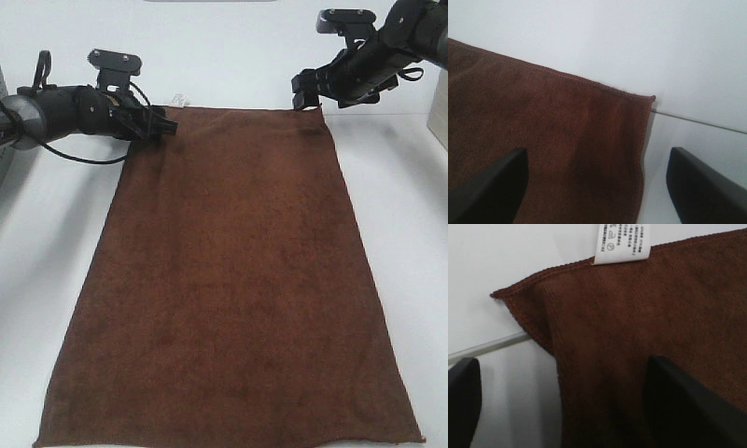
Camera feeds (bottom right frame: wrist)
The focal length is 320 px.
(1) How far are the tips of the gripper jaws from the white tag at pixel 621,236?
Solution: Approximately 3.2 inches
